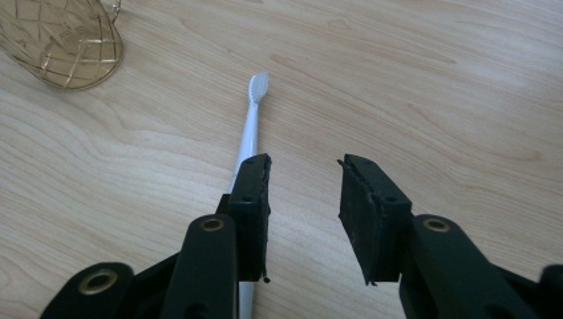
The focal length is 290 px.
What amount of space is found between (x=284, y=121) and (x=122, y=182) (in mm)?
122

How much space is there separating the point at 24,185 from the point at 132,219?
0.083 metres

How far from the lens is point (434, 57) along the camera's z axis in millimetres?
239

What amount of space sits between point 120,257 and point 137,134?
86 mm

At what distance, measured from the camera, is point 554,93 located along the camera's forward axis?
0.227 m

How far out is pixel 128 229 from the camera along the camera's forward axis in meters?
0.187

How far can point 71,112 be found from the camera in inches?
8.65

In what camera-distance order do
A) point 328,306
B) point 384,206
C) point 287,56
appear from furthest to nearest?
point 287,56, point 328,306, point 384,206

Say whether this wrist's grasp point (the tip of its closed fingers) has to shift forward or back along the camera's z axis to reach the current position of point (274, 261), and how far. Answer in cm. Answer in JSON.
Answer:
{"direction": "forward", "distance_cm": 6.8}

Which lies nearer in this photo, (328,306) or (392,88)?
(328,306)

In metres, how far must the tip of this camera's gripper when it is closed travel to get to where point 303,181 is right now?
0.088

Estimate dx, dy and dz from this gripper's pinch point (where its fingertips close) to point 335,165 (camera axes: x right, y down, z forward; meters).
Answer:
(0.029, -0.002, 0.091)

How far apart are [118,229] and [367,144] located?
17.9 centimetres

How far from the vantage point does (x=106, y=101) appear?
0.223 meters

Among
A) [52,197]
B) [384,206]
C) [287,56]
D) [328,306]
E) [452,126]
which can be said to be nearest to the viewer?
[384,206]

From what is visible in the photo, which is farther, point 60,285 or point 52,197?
point 52,197

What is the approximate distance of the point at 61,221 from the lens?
0.620 ft

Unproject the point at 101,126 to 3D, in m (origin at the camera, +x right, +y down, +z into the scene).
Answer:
(-0.135, -0.024, 0.215)

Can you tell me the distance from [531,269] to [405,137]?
0.111 metres

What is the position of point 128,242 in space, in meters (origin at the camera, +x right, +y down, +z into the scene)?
(-0.098, 0.053, 0.184)

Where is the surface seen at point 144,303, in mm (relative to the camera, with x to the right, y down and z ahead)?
(-29, 31, 61)

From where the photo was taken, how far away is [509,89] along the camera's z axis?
22.8 centimetres

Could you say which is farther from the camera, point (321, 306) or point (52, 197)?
point (52, 197)

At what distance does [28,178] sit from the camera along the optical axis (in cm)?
20.0

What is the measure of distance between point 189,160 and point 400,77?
0.176 metres

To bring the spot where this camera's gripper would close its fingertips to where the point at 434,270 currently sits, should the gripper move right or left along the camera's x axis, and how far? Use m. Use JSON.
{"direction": "right", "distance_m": 0.022}

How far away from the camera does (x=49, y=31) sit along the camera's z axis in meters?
0.181
